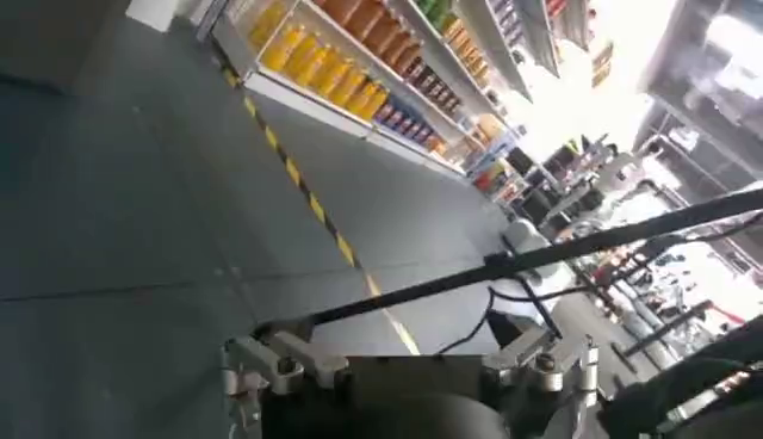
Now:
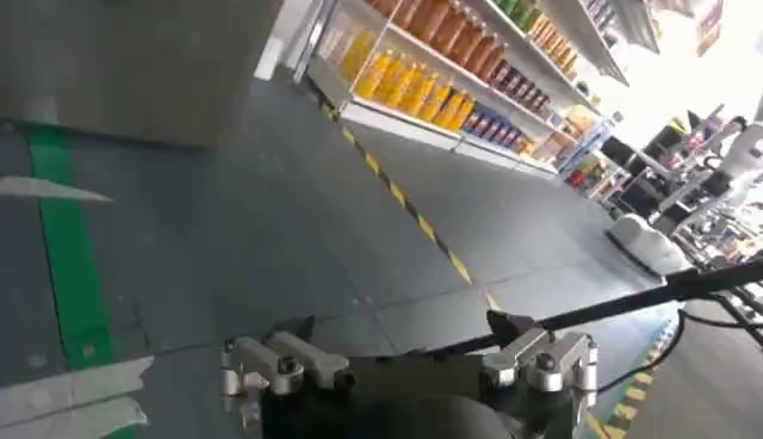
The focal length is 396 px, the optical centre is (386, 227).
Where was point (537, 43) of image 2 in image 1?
[451, 47]
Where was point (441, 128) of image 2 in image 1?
[353, 114]
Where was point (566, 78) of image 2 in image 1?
[477, 85]
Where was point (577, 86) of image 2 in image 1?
[487, 95]
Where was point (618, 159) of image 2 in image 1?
[520, 169]
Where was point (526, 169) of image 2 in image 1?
[435, 167]
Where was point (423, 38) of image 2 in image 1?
[338, 20]
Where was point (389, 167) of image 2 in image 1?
[289, 144]
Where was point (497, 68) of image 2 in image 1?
[413, 64]
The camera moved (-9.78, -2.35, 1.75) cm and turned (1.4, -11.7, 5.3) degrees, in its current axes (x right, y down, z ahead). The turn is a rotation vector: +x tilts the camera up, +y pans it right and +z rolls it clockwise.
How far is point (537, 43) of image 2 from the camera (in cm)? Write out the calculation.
In image 1: (451, 47)
Lens distortion: small
With the camera's turn undone = (451, 47) rotated by (-1.4, 11.7, -5.3) degrees = (519, 40)
Disparity in x = 519 - 537 = -18 px
Pixels from centre = 519 - 386 = 133 px
Depth = (focal length * move right - pixels from centre * move ahead) / disparity = (396 * (-9.78) - 133 * 1.75) / (-18) = (-3872.88 - 232.75) / (-18) = -4105.63 / (-18) = 228.1 cm
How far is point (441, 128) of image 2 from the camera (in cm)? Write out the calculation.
In image 1: (353, 114)
Lens distortion: small
With the camera's turn undone = (353, 114) rotated by (-1.4, 11.7, -5.3) degrees = (424, 124)
Disparity in x = 424 - 441 = -17 px
Pixels from centre = 424 - 386 = 38 px
Depth = (focal length * move right - pixels from centre * move ahead) / disparity = (396 * (-9.78) - 38 * 1.75) / (-17) = (-3872.88 - 66.5) / (-17) = -3939.38 / (-17) = 231.7 cm
